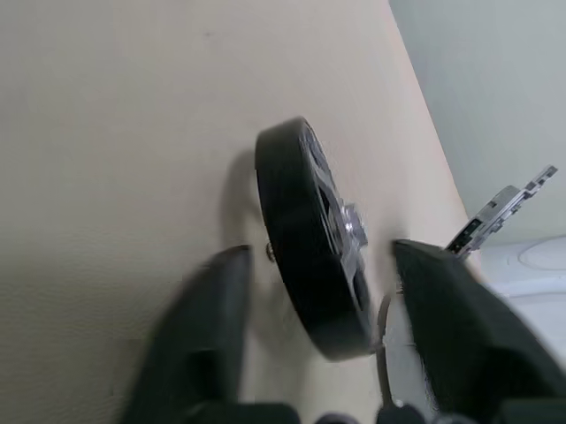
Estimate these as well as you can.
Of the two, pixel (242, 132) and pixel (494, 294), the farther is pixel (242, 132).
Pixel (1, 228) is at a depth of 7.2 cm.
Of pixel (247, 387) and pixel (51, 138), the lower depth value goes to pixel (51, 138).
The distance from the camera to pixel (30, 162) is 7.7 cm.
